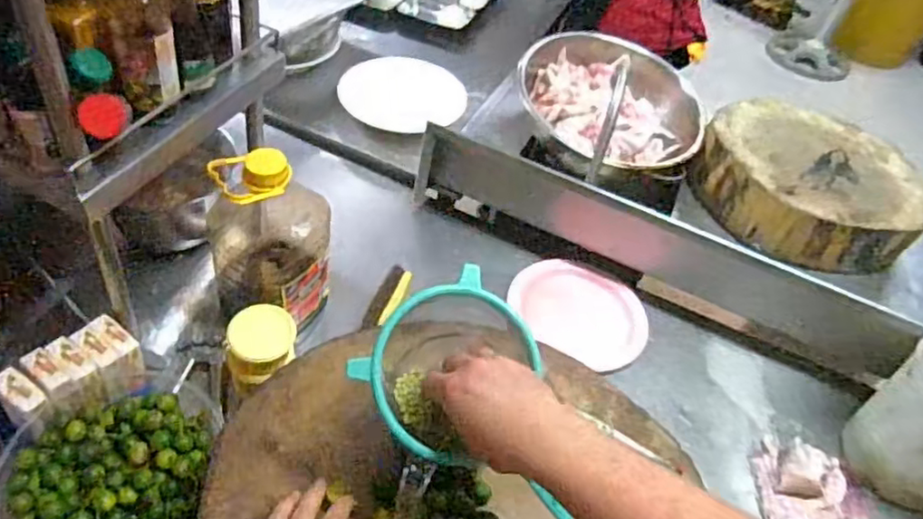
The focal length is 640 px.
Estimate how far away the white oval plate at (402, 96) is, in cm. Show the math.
Edges: (337, 96), (467, 96)
Actual size ≈ 26.0 cm
Apparent size = 467 − 337 = 130 px
Distance = focal length × actual size / apparent size = 640 × 26.0 / 130 = 128.0 cm
